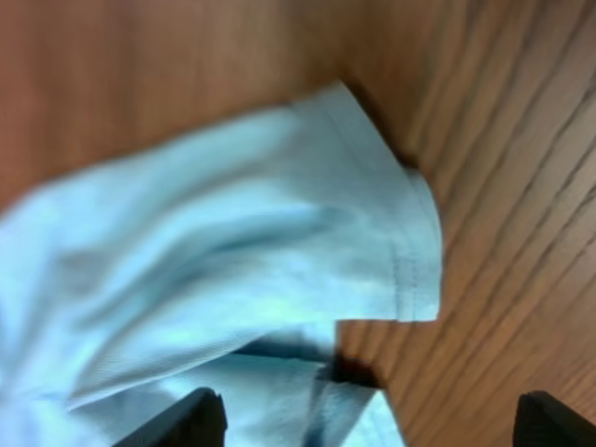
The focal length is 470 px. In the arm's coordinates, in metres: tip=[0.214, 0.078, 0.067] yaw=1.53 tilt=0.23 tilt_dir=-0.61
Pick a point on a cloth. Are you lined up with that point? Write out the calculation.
Cloth: pixel (164, 280)
Where the gripper would land: (398, 215)
Gap right in the image: about -0.087 m
Gap up in the image: about -0.033 m
Image right, in the arm's axes = (cos(yaw), sin(yaw)) = (cos(1.53), sin(1.53)) = (0.041, 0.999)
Image up, in the arm's axes = (-sin(yaw), cos(yaw)) = (-0.999, 0.041)
Move = gap right * image right + gap up * image up = -0.087 * (0.041, 0.999) + (-0.033) * (-0.999, 0.041) = (0.029, -0.088) m
Goal = tip + move = (0.214, 0.078) + (0.029, -0.088) = (0.243, -0.010) m
Length of the move = sqrt(0.029^2 + (-0.088)^2) = 0.093 m
Lined up (within 0.02 m)? 0.093 >= 0.02, so no
